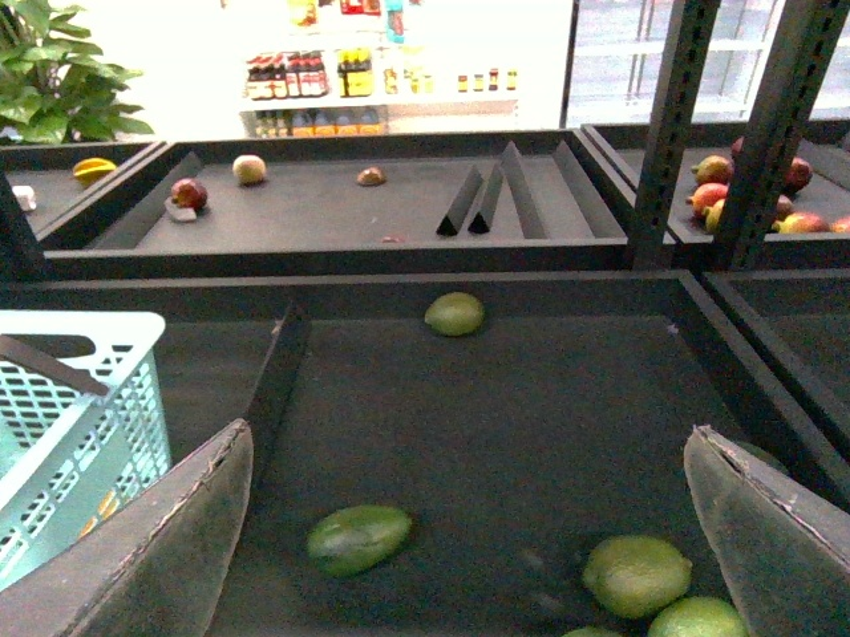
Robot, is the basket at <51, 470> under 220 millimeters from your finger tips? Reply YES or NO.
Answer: NO.
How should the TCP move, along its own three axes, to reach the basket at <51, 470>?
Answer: Left: 277 millimeters, then down: 208 millimeters, then forward: 195 millimeters.
